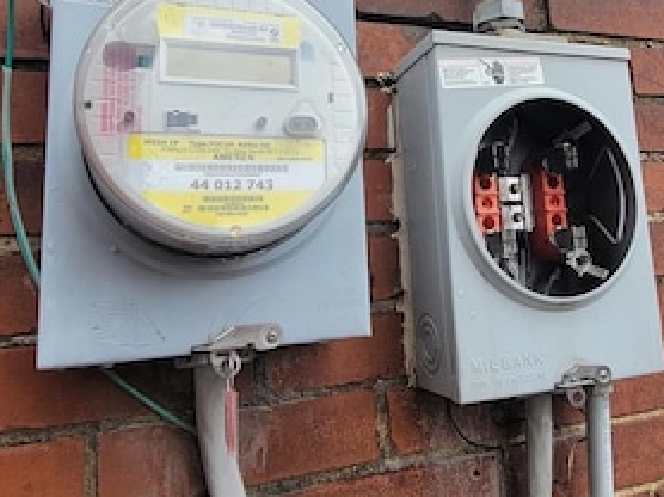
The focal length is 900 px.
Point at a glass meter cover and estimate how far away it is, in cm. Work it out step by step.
Pixel: (218, 113)
Edges: (77, 75), (359, 149)
Apparent size = sqrt((359 - 77)^2 + (149 - 75)^2) = 292 px
Actual size: about 17.3 cm
Distance = focal length * actual size / apparent size = 900 * 17.3 / 292 = 53.3 cm
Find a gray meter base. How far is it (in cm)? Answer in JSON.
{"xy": [156, 278], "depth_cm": 53.7}
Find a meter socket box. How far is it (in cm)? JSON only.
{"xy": [199, 154], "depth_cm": 52.0}
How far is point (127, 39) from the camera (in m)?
0.521
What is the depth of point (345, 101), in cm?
56.7
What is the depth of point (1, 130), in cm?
58.0
